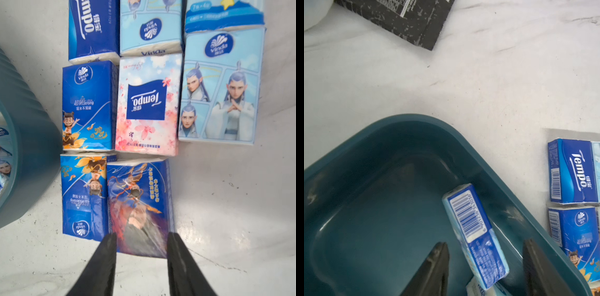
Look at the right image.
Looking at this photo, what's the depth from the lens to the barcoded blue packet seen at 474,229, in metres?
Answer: 0.145
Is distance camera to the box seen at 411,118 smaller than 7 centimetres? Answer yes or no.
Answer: No
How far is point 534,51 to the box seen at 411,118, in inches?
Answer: 8.4
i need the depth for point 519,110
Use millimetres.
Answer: 220
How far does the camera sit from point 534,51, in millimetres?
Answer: 240
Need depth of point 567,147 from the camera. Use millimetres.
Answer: 192
